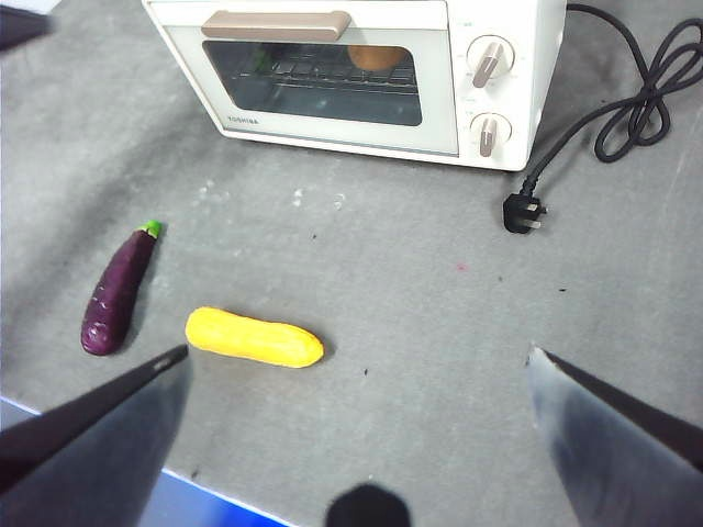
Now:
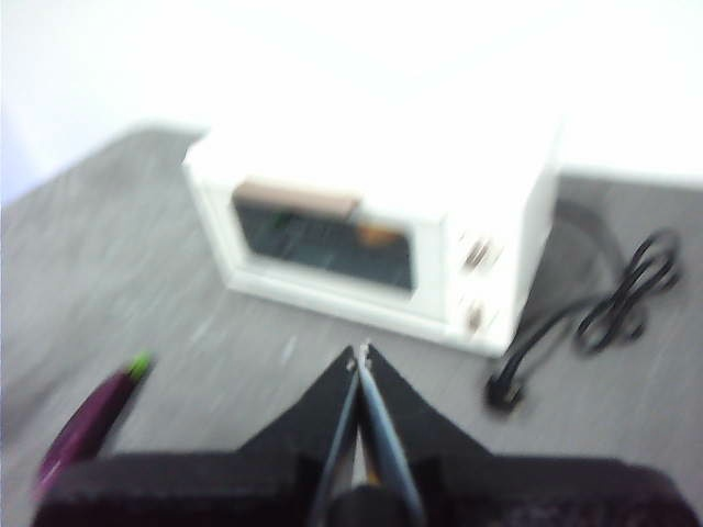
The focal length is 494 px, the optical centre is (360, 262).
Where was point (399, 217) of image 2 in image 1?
[398, 29]
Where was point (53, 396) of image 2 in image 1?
[74, 270]
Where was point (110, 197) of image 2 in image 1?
[77, 60]
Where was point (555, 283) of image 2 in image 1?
[572, 91]
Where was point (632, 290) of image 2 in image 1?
[654, 90]
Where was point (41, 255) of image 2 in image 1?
[22, 133]
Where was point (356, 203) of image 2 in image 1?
[346, 19]
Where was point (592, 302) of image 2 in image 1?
[614, 106]
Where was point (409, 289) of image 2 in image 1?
[415, 115]
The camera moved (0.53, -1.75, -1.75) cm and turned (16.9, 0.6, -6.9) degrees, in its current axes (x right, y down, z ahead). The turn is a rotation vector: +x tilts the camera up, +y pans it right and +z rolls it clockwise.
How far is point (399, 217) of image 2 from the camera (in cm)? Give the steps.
Same point in image 1: (398, 29)
Lens distortion: small
Corrected for the turn = (398, 29) rotated by (-16.9, -0.6, 6.9) degrees = (407, 195)
Shift in y = 195 - 217 = -22 px
Pixels from centre = 195 - 262 = -67 px
Depth = (focal length · move down - pixels from centre · move ahead) / shift = (494 · (-1.75) - (-67) · (-1.75)) / (-22) = (-864.5 - 117.25) / (-22) = -981.75 / (-22) = 44.6 cm
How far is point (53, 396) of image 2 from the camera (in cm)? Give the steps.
Same point in image 1: (74, 270)
Lens distortion: small
Corrected for the turn = (74, 270) rotated by (-16.9, -0.6, 6.9) degrees = (48, 384)
Shift in y = 384 - 396 = -12 px
Pixels from centre = 384 - 262 = 122 px
Depth = (focal length · move down - pixels from centre · move ahead) / shift = (494 · (-1.75) - 122 · (-1.75)) / (-12) = (-864.5 - (-213.5)) / (-12) = -651 / (-12) = 54.2 cm
